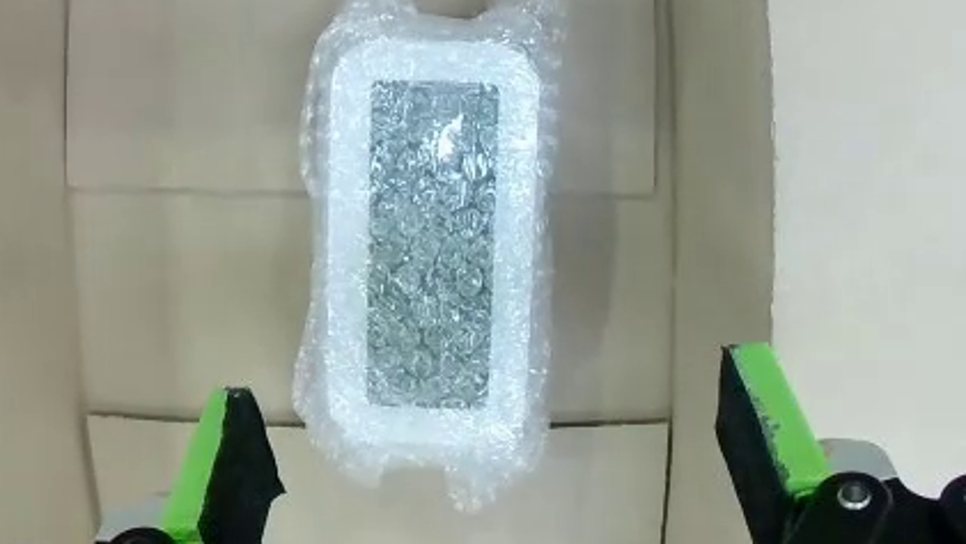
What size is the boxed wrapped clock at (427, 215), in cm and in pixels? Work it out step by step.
Actual size ≈ 15.1 cm
Endpoints: (420, 465), (433, 18)
Apparent size = sqrt((433 - 420)^2 + (465 - 18)^2) = 447 px
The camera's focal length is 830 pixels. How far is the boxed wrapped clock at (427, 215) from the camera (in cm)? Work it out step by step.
Distance = focal length * actual size / apparent size = 830 * 15.1 / 447 = 28.0 cm
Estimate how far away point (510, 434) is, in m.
0.27
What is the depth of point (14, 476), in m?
0.27
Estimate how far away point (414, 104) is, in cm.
26.3
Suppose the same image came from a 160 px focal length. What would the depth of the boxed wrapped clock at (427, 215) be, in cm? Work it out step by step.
Distance = focal length * actual size / apparent size = 160 * 15.1 / 447 = 5.4 cm
